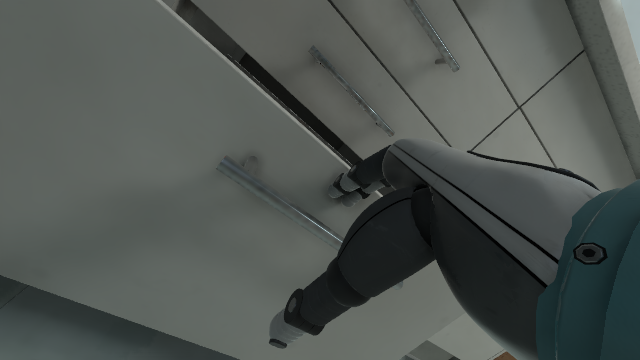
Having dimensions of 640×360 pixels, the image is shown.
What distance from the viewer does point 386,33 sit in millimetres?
388

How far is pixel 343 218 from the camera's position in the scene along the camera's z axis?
0.236 m

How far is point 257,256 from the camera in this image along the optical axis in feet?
0.796

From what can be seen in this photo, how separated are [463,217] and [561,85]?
63.3 cm

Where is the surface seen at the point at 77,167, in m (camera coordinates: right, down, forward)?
(-0.193, -0.010, 0.184)

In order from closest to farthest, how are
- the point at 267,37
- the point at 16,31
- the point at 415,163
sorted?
the point at 415,163 < the point at 16,31 < the point at 267,37

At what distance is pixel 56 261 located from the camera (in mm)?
216

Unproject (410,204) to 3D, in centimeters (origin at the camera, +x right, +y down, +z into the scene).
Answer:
(3.2, 0.9, 8.1)

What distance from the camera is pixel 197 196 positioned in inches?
8.15

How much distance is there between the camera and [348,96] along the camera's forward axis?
0.422 m

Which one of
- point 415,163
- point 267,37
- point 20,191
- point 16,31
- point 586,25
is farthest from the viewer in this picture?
point 586,25

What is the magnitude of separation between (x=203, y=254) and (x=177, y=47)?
183mm

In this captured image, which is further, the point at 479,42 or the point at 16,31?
the point at 479,42

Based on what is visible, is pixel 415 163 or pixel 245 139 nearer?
pixel 415 163

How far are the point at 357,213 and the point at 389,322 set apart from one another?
188 millimetres

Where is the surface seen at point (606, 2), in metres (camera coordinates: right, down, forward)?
(0.461, -0.286, 0.373)

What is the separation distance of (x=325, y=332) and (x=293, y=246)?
0.152 metres

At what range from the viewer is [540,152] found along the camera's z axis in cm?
52.4

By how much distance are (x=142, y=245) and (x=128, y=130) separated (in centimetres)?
11.1

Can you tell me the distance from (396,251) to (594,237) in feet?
0.158

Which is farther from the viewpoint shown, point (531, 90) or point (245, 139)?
point (531, 90)

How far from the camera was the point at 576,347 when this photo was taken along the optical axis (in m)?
0.037

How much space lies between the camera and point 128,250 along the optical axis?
221mm
